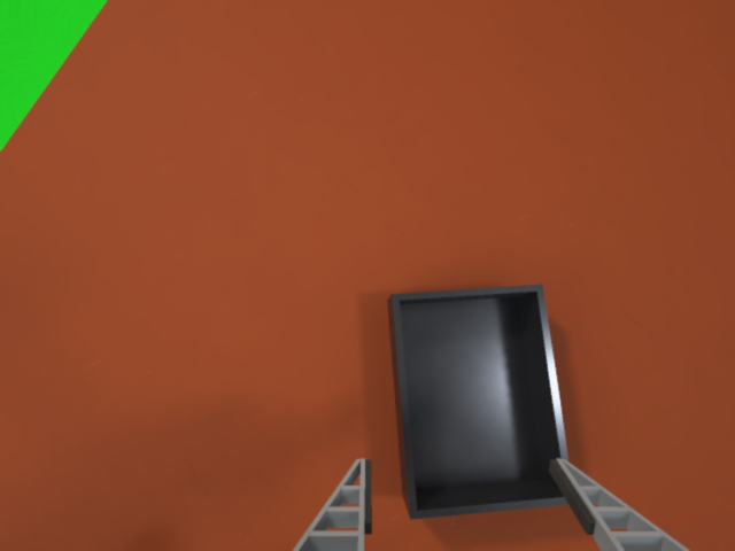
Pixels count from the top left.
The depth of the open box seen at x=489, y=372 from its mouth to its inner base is 0.03 m.
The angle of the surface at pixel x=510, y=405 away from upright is 90°.
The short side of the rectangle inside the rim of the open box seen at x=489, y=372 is 0.09 m.
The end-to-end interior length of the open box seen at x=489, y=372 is 0.12 m.
